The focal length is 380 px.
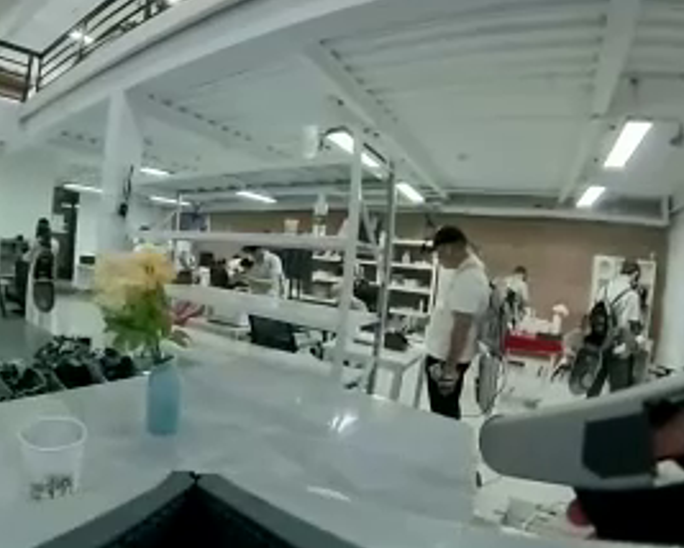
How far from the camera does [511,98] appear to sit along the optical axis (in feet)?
11.297

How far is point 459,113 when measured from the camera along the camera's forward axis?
154.75 inches

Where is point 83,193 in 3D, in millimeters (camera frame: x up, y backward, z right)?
(1162, -4372, -3408)

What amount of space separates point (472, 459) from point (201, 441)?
1.487 feet

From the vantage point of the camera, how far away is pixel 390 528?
42.4cm

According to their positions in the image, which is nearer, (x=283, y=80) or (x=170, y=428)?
(x=170, y=428)

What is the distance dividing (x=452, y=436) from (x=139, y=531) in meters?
0.762

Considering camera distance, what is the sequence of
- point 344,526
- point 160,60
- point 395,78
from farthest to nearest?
1. point 395,78
2. point 160,60
3. point 344,526

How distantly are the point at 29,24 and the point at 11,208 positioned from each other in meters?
2.665

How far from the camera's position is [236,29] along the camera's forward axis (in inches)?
87.55

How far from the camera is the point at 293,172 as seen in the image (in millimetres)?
2436

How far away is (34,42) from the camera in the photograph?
3.694 meters

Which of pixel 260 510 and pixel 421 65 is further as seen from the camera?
pixel 421 65

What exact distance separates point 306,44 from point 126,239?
6.639 feet

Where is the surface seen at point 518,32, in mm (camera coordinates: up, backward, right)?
(1568, -2454, 1270)

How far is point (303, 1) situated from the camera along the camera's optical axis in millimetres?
2016

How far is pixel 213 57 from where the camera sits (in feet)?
8.000

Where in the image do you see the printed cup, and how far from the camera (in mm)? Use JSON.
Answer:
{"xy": [55, 454], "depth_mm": 278}
